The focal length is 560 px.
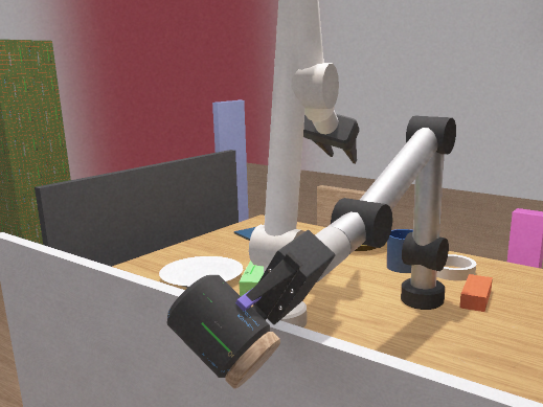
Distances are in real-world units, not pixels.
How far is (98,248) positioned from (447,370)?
0.871 meters

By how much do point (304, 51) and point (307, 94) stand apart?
0.065 m

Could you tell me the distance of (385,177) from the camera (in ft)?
2.682

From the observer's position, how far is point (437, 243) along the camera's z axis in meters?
0.963

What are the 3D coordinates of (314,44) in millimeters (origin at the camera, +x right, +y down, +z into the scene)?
(67, -242, 867)

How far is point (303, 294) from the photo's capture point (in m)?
0.664

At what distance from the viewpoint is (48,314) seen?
98.7 centimetres

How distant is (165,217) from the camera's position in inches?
58.62

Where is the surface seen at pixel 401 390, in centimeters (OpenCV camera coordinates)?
(13.4, 19.3, 56.0)

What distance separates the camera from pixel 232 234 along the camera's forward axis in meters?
1.458

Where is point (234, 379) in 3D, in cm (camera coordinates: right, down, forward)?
(-3.5, 16.9, 53.2)

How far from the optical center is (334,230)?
0.706 metres

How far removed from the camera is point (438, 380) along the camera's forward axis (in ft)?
1.750

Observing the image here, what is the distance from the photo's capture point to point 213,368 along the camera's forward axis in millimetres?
542

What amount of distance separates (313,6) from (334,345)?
0.524 meters

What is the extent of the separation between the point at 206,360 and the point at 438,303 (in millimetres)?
576
